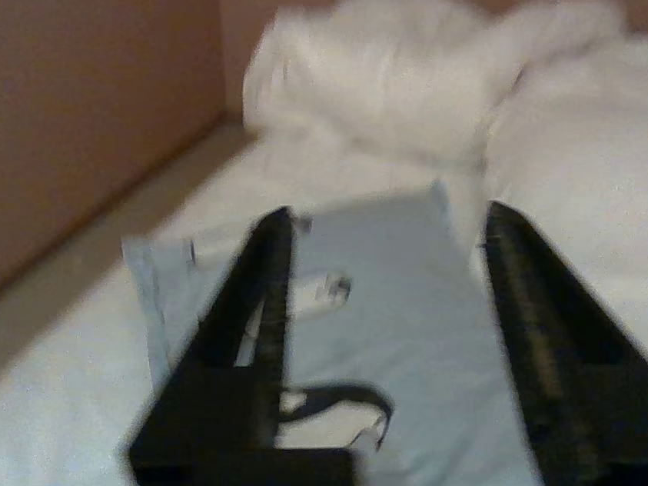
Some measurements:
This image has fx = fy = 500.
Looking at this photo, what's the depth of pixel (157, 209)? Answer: Somewhere near 174.7 centimeters.
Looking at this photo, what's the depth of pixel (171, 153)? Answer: Somewhere near 196.9 centimeters.
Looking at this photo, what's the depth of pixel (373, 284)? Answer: Somewhere near 41.8 centimeters.
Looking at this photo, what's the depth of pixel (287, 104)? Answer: Somewhere near 91.8 centimeters.
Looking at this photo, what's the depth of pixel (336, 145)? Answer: Somewhere near 93.9 centimeters.
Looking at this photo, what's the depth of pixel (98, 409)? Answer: Somewhere near 48.2 centimeters.
